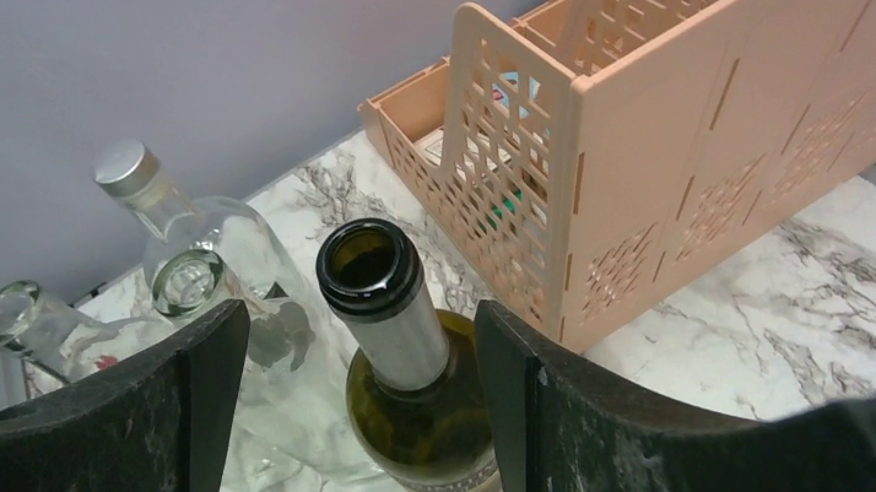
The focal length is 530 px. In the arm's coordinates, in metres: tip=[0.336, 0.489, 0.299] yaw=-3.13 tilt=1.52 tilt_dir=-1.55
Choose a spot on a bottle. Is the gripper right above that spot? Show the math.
Bottle: pixel (416, 409)
Spot straight below the gripper: (363, 311)
Offset right in the image ≈ 0.004 m
Offset up in the image ≈ -0.005 m
Image right, in the arm's axes = (cos(yaw), sin(yaw)) = (cos(-3.13), sin(-3.13)) = (-1.000, -0.012)
Image up, in the arm's axes = (-sin(yaw), cos(yaw)) = (0.012, -1.000)
Move = offset right × image right + offset up × image up = 0.004 × (-1.000, -0.012) + (-0.005) × (0.012, -1.000) = (-0.004, 0.005) m
New position = tip + move = (0.336, 0.489) + (-0.004, 0.005) = (0.332, 0.494) m
Distance to move = √((-0.004)² + 0.005²) = 0.006 m
Lined up (within 0.02 m)? 0.006 < 0.02, so yes
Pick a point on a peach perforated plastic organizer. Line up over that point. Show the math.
Peach perforated plastic organizer: pixel (630, 124)
Spot straight below the gripper: (363, 311)
Offset right in the image ≈ 0.101 m
Offset up in the image ≈ 0.090 m
Image right, in the arm's axes = (cos(yaw), sin(yaw)) = (cos(-3.13), sin(-3.13)) = (-1.000, -0.012)
Image up, in the arm's axes = (-sin(yaw), cos(yaw)) = (0.012, -1.000)
Move = offset right × image right + offset up × image up = 0.101 × (-1.000, -0.012) + 0.090 × (0.012, -1.000) = (-0.100, -0.091) m
New position = tip + move = (0.336, 0.489) + (-0.100, -0.091) = (0.236, 0.398) m
Distance to move = √((-0.100)² + (-0.091)²) = 0.135 m
Lined up before the move (within 0.02 m)? 0.135 ≥ 0.02, so no
